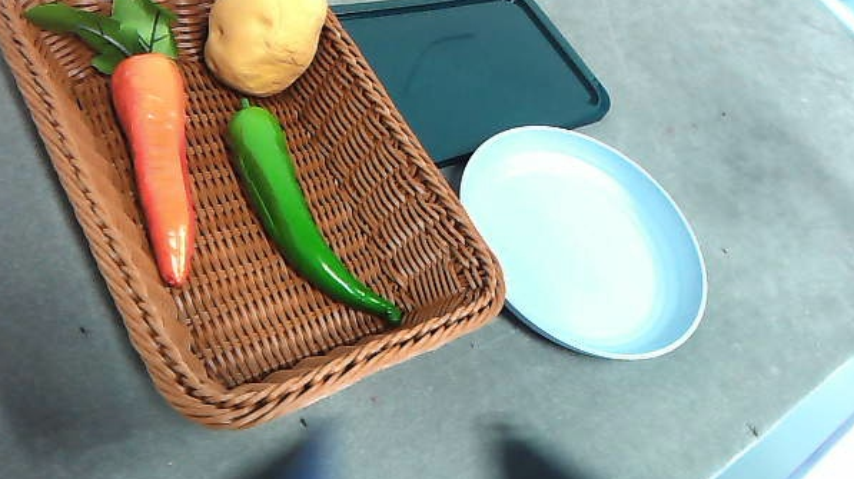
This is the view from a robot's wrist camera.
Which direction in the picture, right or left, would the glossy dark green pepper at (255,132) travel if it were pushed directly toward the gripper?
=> Right.
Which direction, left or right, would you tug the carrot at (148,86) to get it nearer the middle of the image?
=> Right.
